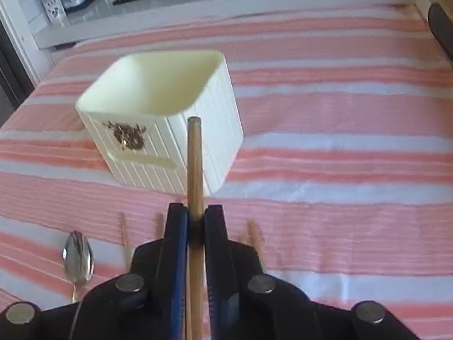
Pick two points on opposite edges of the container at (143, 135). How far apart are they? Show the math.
Physical span ≈ 18.3 cm
Edge pixels: (155, 52), (163, 191)
Span in the image = sqrt((163 - 155)^2 + (191 - 52)^2) = 139 px
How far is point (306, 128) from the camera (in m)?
0.448
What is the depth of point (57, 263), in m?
0.382
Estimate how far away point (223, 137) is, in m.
0.411
